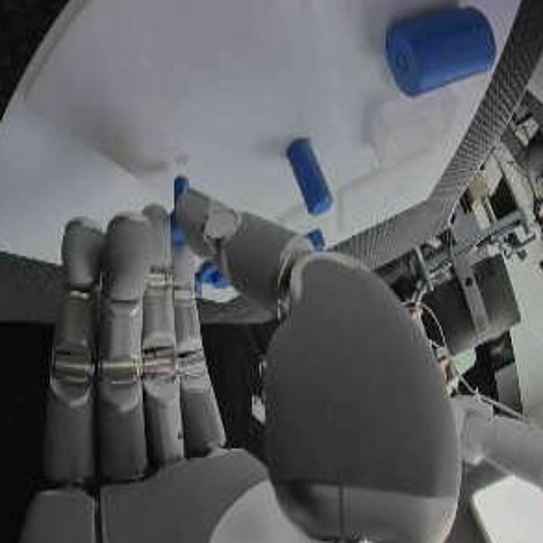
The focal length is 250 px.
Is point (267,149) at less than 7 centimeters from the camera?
No.
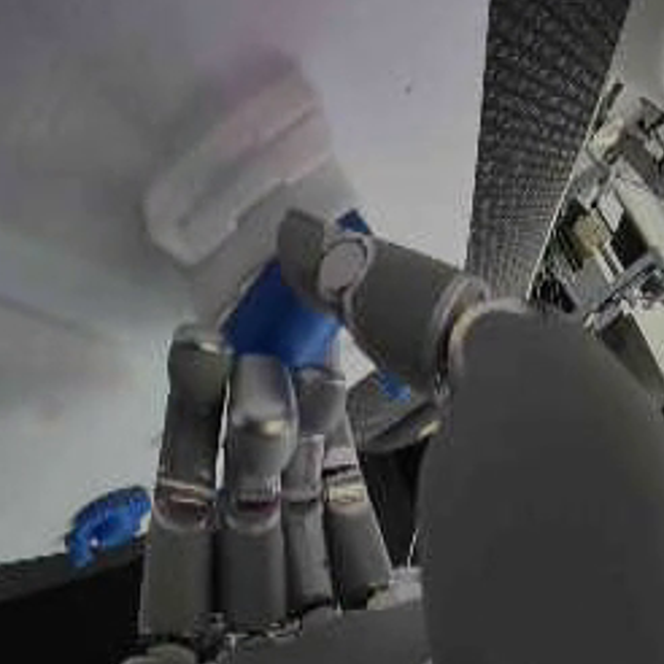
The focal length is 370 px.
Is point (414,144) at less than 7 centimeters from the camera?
No.
